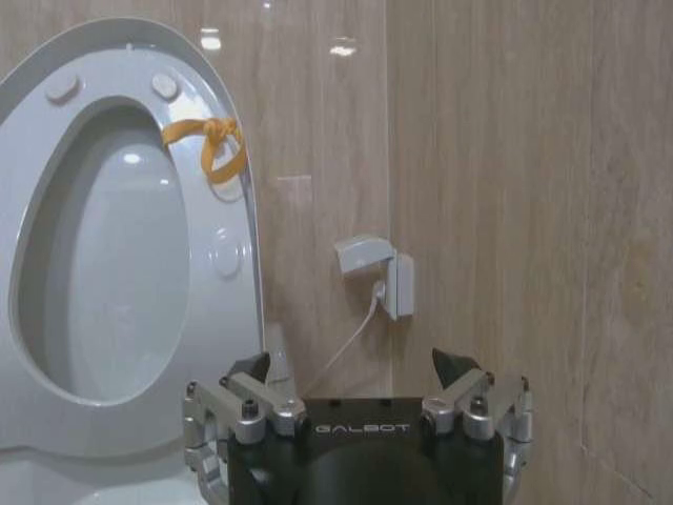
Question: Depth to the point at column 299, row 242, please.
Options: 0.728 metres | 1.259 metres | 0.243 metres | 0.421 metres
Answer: 0.728 metres

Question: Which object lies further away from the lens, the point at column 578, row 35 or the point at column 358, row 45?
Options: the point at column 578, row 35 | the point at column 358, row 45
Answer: the point at column 358, row 45

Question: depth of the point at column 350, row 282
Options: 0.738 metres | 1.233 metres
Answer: 0.738 metres

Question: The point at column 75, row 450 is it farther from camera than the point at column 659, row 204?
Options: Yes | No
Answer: Yes

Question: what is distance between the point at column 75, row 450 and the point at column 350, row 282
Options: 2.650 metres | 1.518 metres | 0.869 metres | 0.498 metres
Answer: 0.498 metres

